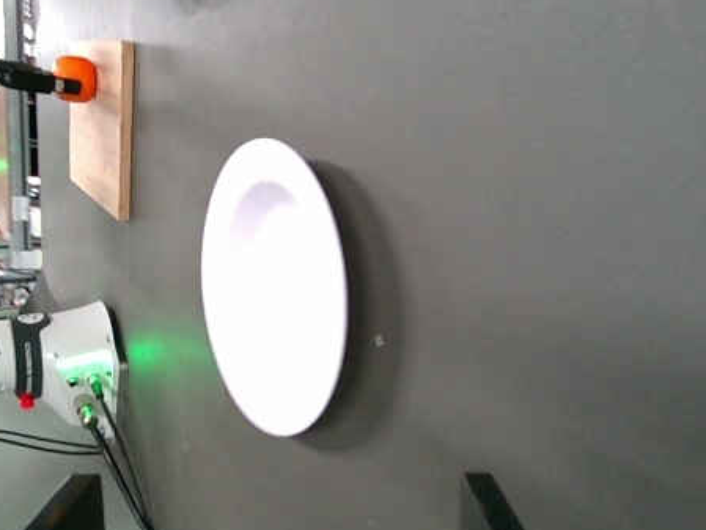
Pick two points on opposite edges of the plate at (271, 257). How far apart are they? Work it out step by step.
Physical size: about 21.2 cm
Edge pixels: (274, 140), (274, 434)
Size in pixels = 434 - 140 = 294 px
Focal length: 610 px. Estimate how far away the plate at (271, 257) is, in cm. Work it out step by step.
Distance from the camera = focal length * physical size / size in pixels = 610 * 21.2 / 294 = 44.0 cm
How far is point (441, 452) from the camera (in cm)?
35.3
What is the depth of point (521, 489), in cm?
30.5
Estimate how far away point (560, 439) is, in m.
0.28
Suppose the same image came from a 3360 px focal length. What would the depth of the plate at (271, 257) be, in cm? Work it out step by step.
Distance from the camera = focal length * physical size / size in pixels = 3360 * 21.2 / 294 = 242.3 cm
